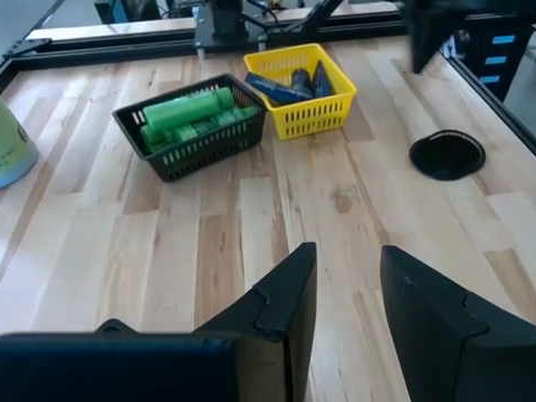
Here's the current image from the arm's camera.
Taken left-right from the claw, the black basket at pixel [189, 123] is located 15.6 cm to the left.
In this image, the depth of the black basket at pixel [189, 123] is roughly 40.6 cm.
